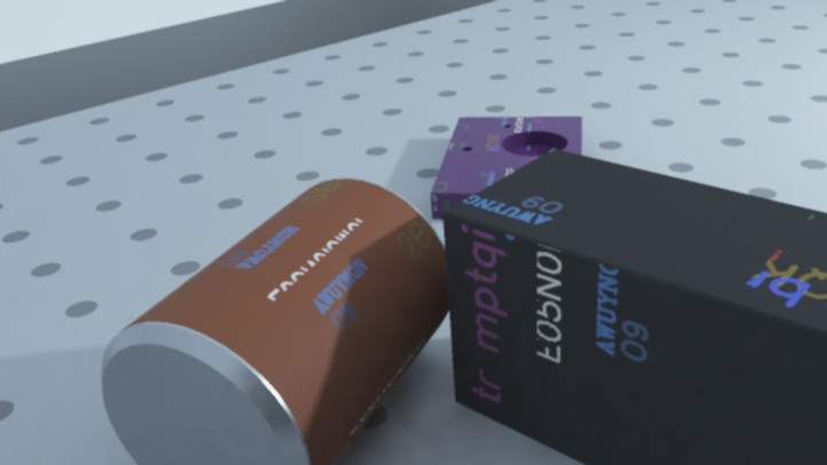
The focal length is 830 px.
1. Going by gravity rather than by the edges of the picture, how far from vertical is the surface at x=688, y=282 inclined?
88°
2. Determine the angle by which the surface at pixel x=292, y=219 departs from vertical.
82°
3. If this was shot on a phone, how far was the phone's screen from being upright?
27°
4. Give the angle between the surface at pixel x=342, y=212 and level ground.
13°
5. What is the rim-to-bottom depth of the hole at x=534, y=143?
1 cm
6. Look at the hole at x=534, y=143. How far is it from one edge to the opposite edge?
4 cm
